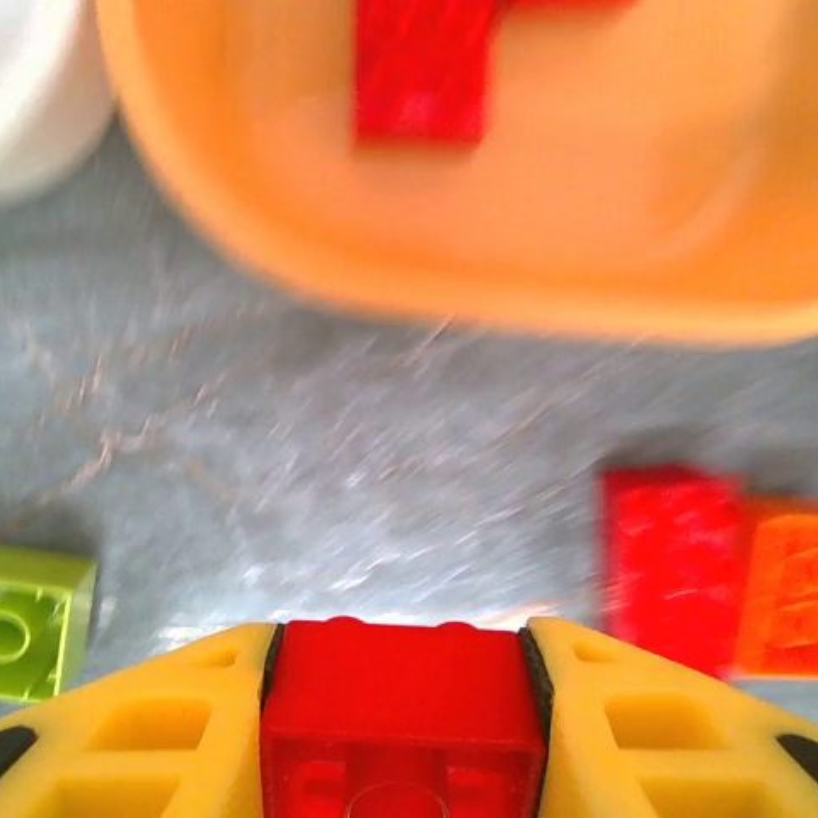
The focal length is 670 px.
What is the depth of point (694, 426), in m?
0.196
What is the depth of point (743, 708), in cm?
6.8
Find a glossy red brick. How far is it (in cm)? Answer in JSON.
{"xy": [421, 50], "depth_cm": 14.8}
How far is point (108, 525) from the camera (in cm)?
18.4
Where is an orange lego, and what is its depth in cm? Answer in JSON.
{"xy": [815, 554], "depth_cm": 18.2}
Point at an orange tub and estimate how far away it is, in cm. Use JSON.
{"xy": [716, 171], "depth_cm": 17.8}
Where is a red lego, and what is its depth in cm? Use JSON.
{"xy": [387, 723], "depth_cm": 7.0}
